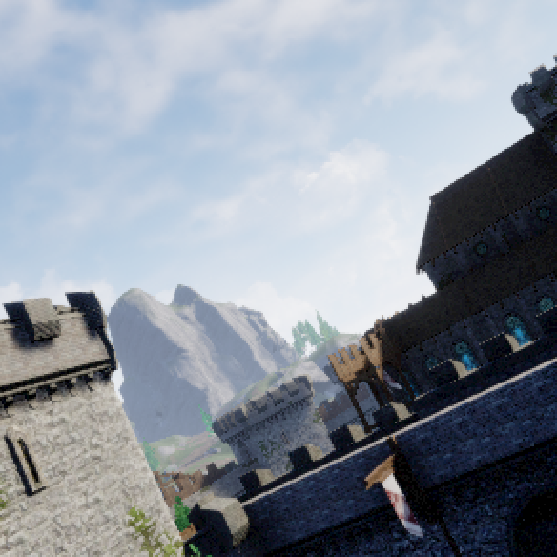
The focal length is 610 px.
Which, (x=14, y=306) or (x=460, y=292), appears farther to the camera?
(x=460, y=292)

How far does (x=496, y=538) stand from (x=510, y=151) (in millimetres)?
36605

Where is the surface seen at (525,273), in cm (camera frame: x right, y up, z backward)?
(1996, 41, -4657)

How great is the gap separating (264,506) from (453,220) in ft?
106

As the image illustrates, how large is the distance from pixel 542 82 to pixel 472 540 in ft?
119

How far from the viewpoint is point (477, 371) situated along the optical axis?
27.8 m

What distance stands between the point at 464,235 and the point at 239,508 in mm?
31728

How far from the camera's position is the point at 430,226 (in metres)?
54.9

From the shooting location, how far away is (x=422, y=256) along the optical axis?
54.1 meters

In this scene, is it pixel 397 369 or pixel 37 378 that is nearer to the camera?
pixel 37 378

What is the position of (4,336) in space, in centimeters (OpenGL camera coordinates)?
(-1122, -241, -2762)

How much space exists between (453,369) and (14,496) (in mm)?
19344

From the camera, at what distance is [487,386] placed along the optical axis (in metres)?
27.7

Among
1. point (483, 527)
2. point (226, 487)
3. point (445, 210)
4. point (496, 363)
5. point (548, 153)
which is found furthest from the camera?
point (226, 487)

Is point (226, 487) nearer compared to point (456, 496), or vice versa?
point (456, 496)

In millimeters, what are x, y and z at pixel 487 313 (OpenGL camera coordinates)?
(17295, -2857, -48050)

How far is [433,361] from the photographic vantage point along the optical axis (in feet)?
169

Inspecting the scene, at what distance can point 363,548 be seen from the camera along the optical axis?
28466 mm

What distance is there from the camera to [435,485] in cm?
2564

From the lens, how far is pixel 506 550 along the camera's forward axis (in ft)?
81.2

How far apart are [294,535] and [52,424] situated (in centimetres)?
1225

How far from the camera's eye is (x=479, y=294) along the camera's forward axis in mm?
48920

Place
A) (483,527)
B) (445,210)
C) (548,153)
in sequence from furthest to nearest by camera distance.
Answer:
(445,210) > (548,153) > (483,527)
